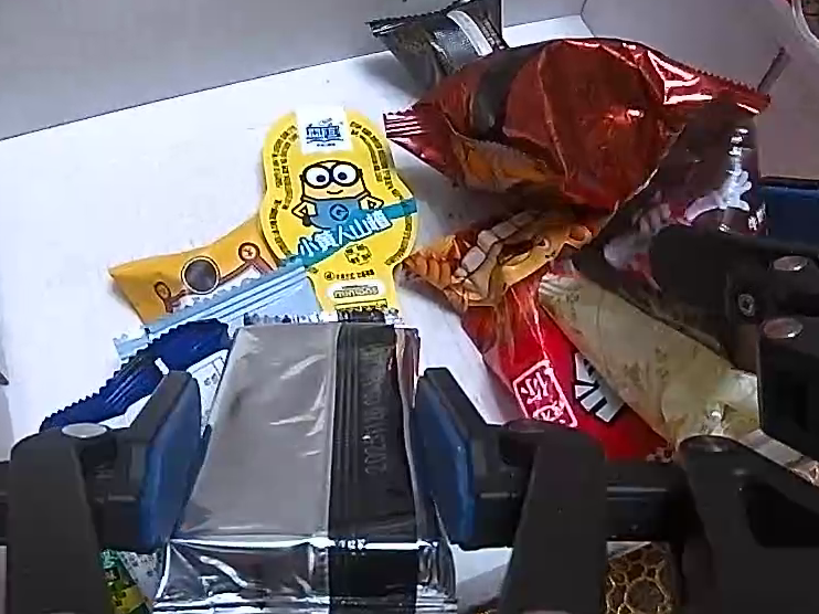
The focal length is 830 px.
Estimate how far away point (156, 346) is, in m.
0.23
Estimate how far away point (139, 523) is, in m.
0.10
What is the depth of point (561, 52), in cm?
23.5
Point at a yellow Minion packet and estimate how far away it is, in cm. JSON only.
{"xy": [337, 212], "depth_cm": 28.0}
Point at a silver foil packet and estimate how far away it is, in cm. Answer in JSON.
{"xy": [306, 521], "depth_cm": 10.9}
